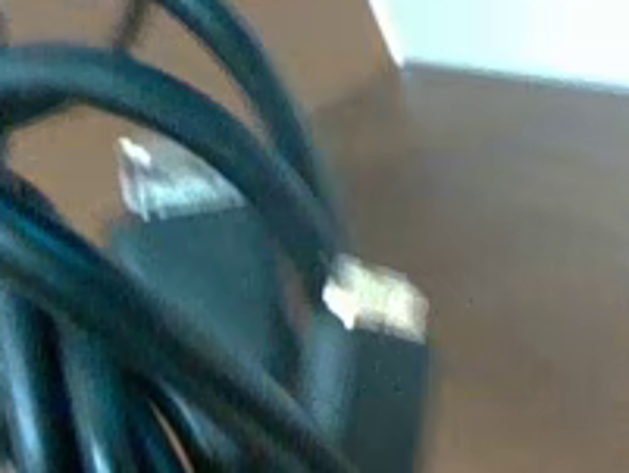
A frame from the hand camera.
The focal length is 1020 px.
[INFO] the point at (x=580, y=164) depth from viewpoint: 68.6cm
[INFO] the point at (x=82, y=23) depth: 88.9cm
[INFO] depth reading for the point at (x=614, y=10): 72.4cm
[INFO] closest between the point at (x=605, y=389) and the point at (x=39, y=361): the point at (x=39, y=361)
[INFO] distance from the point at (x=39, y=361) to the point at (x=580, y=164): 61.5cm
